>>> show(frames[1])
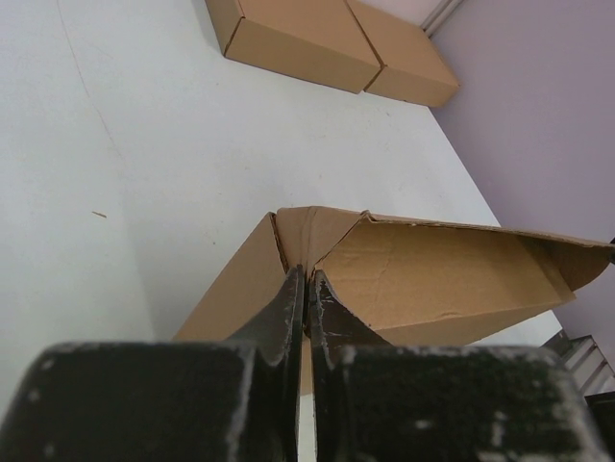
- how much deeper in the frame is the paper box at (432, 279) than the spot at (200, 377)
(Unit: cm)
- approximately 19.9cm
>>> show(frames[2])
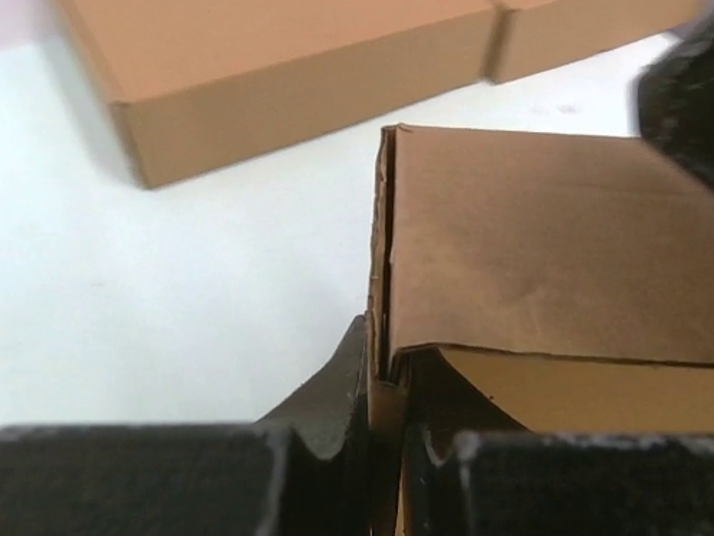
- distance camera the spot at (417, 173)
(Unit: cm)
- approximately 10.1cm
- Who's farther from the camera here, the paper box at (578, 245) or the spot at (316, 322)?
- the spot at (316, 322)
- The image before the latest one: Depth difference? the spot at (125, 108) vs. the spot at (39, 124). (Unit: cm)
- approximately 5.7cm
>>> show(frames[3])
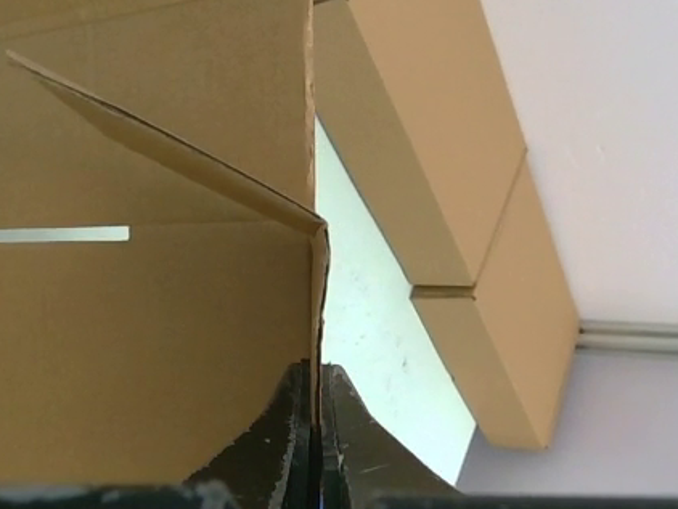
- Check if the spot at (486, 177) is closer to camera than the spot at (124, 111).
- no
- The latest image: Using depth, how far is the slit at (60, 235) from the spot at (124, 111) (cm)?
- approximately 5.0cm
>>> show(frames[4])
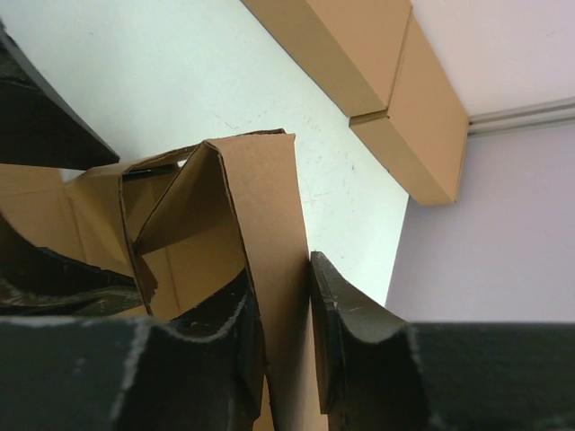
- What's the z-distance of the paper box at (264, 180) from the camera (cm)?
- approximately 11.4cm
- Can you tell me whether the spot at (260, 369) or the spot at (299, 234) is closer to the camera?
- the spot at (260, 369)
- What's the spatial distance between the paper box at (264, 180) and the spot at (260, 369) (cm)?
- approximately 5.7cm
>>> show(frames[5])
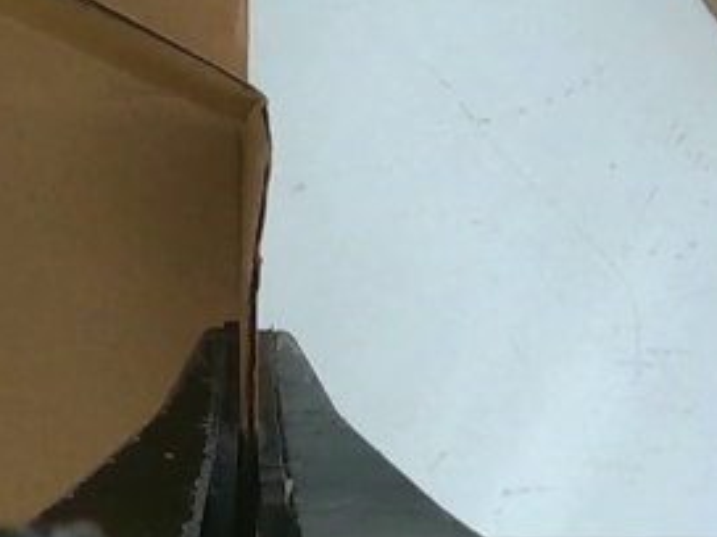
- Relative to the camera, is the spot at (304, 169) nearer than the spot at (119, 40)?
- no
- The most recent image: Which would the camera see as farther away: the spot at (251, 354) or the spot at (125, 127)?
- the spot at (125, 127)
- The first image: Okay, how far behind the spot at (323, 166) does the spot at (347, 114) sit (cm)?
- approximately 10.1cm
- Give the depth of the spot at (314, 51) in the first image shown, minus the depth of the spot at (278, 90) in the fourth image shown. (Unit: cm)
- 14.8cm
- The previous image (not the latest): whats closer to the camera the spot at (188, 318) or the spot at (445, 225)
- the spot at (188, 318)
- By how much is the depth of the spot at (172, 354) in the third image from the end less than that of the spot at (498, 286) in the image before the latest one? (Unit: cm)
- 35.6cm
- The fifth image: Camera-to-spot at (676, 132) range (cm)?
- approximately 44.7cm
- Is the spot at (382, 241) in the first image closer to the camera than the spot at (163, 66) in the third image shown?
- no
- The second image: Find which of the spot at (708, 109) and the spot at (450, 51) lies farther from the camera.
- the spot at (450, 51)
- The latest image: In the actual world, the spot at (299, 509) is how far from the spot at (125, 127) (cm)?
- approximately 10.5cm
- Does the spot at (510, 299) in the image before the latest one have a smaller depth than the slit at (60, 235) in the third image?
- no
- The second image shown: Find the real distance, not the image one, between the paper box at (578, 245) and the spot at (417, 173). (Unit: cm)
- approximately 3.1cm
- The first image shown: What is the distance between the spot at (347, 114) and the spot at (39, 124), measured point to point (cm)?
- approximately 42.5cm
